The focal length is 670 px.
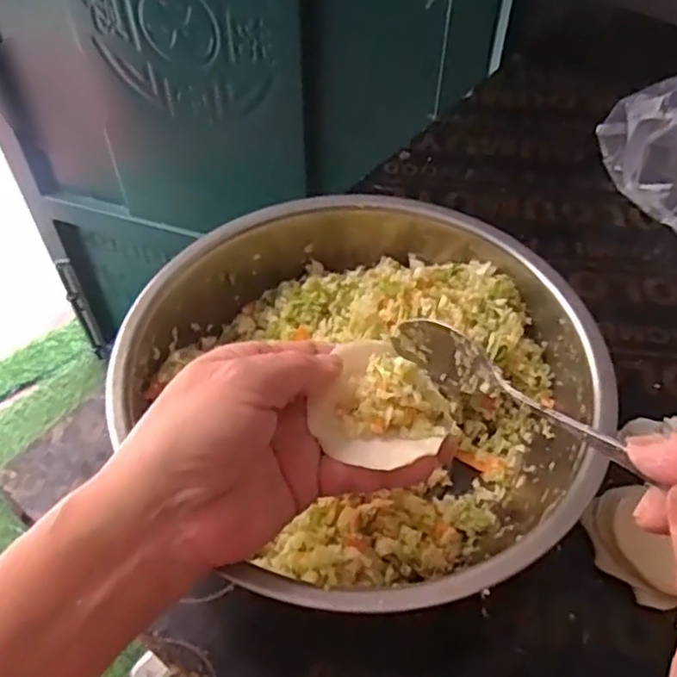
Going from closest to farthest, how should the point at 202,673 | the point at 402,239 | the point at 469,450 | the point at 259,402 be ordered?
the point at 259,402 < the point at 202,673 < the point at 469,450 < the point at 402,239

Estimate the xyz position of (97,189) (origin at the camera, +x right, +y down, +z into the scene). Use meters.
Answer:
(-0.404, -0.250, 1.121)

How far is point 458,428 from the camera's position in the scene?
0.403 metres

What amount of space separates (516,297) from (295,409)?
0.166m

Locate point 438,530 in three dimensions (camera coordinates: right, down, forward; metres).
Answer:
(0.052, 0.100, 0.348)

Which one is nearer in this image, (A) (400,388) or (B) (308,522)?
(A) (400,388)

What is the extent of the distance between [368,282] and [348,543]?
0.158m

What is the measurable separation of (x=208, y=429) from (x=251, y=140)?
2.243ft

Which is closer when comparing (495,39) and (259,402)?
(259,402)

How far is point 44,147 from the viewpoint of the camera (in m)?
1.039

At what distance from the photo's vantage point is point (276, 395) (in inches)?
10.59

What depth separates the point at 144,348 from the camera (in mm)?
362

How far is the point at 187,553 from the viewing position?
24.9cm

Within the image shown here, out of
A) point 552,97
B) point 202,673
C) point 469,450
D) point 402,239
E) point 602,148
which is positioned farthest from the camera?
point 552,97

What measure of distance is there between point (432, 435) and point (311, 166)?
0.595 m

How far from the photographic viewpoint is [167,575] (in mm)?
250

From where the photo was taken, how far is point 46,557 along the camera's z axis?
243 mm

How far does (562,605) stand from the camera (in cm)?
35.0

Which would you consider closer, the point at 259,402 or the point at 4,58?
the point at 259,402

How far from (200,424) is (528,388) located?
208 mm

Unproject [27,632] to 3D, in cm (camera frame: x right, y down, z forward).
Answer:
(-11.4, 10.8, 24.5)

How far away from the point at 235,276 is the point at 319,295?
54 millimetres

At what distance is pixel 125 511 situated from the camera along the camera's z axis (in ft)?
0.791
